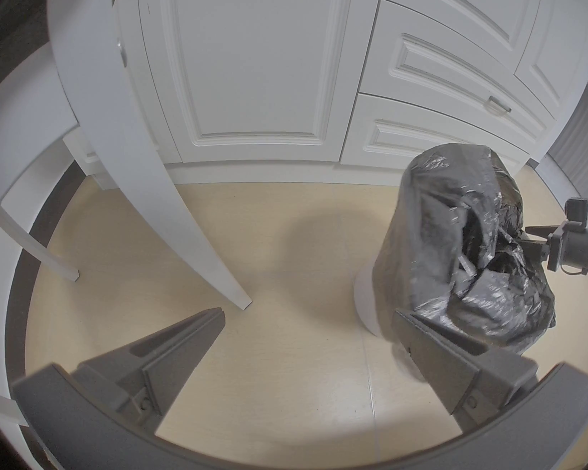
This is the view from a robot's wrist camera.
**Taking the point at (144, 151) as the closer one, how much farther is the point at (348, 258)? I need it in cm. Roughly is fine. Reply in plain English.**
32cm.

**Where along the depth axis is the point at (318, 370), counting from the camera? I need it in cm. Roughly is fine. Reply in plain English.**
The depth is 28cm.

**please estimate depth for the point at (365, 106)
I need it in cm. Roughly is fine. Reply in plain English.**
31cm from the camera.

